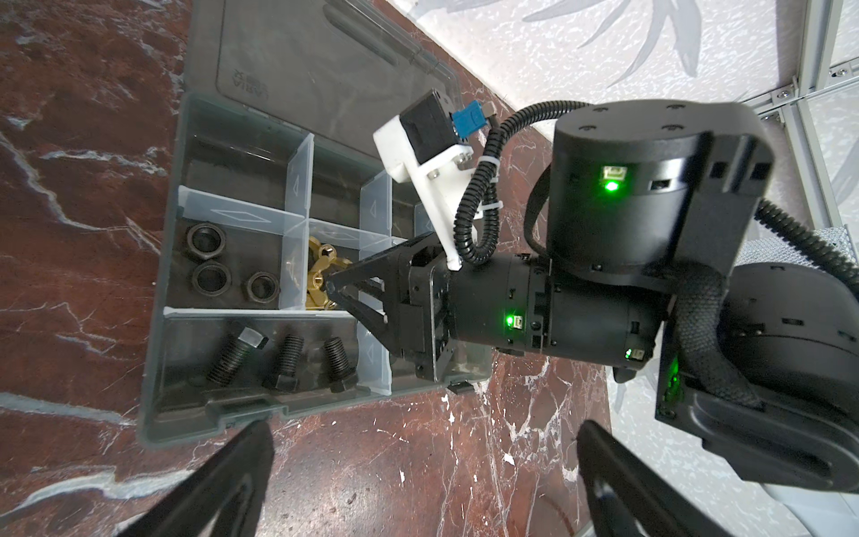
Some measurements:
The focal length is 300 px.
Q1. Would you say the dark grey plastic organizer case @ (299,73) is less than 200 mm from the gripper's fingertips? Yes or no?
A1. No

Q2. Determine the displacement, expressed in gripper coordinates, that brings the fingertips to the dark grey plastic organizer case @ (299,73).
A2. Left: 120 mm, up: 114 mm, forward: 279 mm

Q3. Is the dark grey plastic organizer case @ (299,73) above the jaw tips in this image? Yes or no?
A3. Yes

